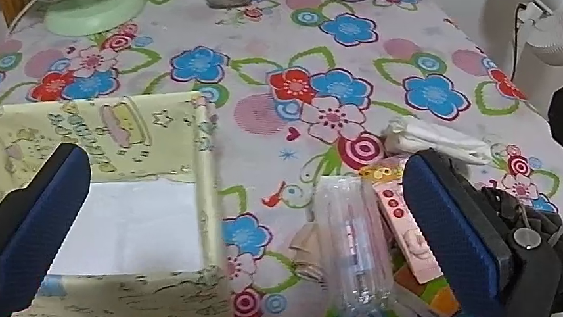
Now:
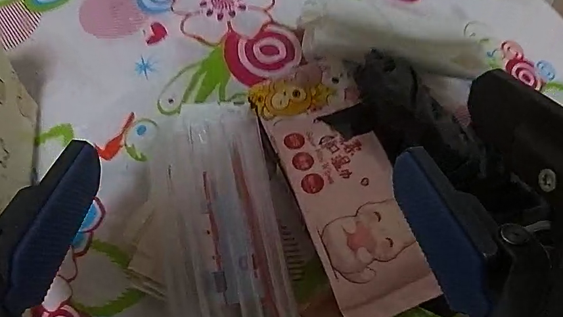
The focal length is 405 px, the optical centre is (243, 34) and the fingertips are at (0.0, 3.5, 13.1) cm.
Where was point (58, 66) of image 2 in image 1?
[226, 149]
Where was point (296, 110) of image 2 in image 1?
[387, 179]
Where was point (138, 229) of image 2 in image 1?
[303, 239]
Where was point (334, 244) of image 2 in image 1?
[410, 241]
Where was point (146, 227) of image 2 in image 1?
[309, 238]
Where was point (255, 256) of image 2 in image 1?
[372, 247]
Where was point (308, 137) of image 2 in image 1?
[394, 192]
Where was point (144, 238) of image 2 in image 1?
[307, 244]
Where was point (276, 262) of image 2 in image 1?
[383, 250]
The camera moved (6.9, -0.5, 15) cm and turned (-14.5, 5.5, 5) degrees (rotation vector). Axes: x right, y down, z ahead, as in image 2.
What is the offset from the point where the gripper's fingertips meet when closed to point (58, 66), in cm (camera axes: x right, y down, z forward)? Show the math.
Same point in image 1: (226, 149)
Lens distortion: too large to triangulate
Depth by eye ≈ 23.7 cm
Right of the camera ≈ -11.7 cm
Down from the camera ≈ 2.0 cm
Offset = (right, down, depth) - fingertips = (-11.7, 2.0, 23.7) - (0.0, 3.5, 13.1) = (-11.7, -1.5, 10.6) cm
Between the fingers? no
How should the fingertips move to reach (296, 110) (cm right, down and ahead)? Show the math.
Same point in image 1: (387, 179)
Lens distortion: too large to triangulate
Depth by eye ≈ 17.9 cm
Right of the camera = (x - centre x) · depth / focal length = (296 - 243) · 17.9 / 405 = 2.3 cm
Down from the camera = (y - centre y) · depth / focal length = (110 - 34) · 17.9 / 405 = 3.4 cm
Offset = (right, down, depth) - fingertips = (2.3, 3.4, 17.9) - (0.0, 3.5, 13.1) = (2.3, -0.1, 4.8) cm
Between the fingers? no
